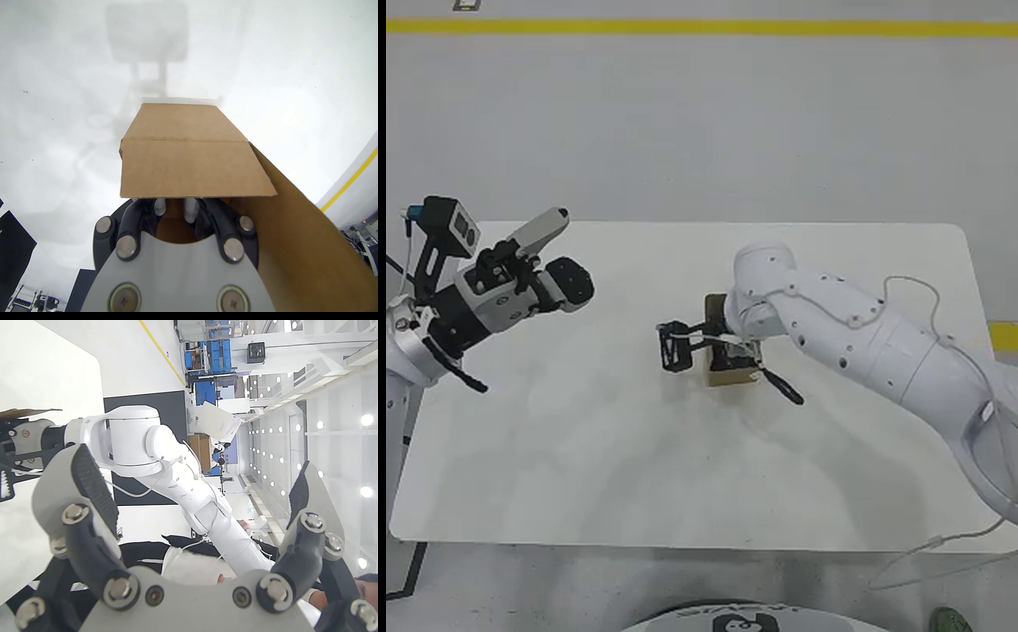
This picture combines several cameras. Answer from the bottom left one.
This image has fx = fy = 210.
Query: Is the distance from the camera to point (104,323) greater than the distance to point (57,357)?
Result: Yes
Query: Please tell me the depth of point (132,472) as seen from the camera. Reply in plain English.
Result: About 0.31 metres from the camera.
Query: Estimate how far from the lens point (365,437) is. Reply in plain English.
Result: It's roughly 3.82 metres from the lens.
Query: Estimate the distance that separates point (365,437) and point (104,323). Reply in plain English.
Result: approx 4.91 metres
Query: How much distance separates the camera from point (9,446)? Reply in plain English.
Result: Its depth is about 0.30 metres.
Query: Is point (129,350) in front of point (272,418), as seen from the camera?
Result: Yes
Query: How far from point (57,357) is point (9,446)? Reply in plain English.
Result: Estimated: 0.37 metres.
Query: Find the real distance, not the image one, between point (272,418) and point (132,472). Reply in plain English.
Result: Estimated: 7.54 metres.
